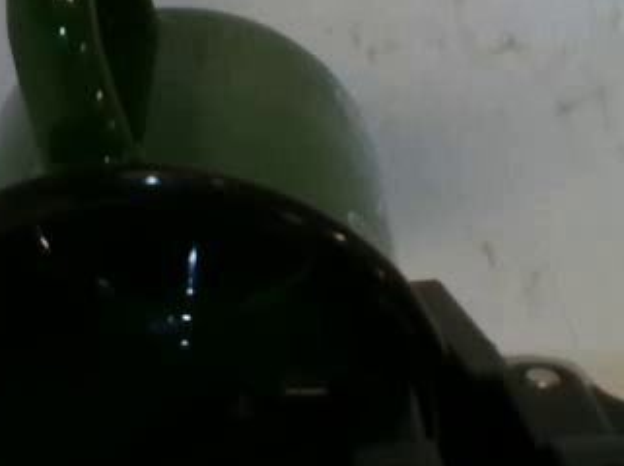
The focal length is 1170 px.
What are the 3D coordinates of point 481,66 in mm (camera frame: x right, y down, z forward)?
(35, -35, 249)

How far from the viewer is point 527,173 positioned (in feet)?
0.83

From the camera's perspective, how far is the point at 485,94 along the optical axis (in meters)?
0.25

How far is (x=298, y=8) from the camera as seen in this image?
255mm

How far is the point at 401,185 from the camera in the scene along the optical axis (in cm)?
26.1

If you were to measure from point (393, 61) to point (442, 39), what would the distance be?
0.036 ft

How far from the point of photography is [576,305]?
26.0 centimetres

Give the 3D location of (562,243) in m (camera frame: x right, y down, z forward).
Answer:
(0.052, 0.002, 0.257)

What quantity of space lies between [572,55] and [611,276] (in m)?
0.05

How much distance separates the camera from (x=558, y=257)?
25.8cm

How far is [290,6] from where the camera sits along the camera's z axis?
25.6cm

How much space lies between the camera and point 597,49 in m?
0.24

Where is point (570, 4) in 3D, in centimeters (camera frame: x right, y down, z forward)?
(5.2, -4.7, 24.3)

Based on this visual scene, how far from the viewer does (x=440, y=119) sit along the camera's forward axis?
9.98 inches
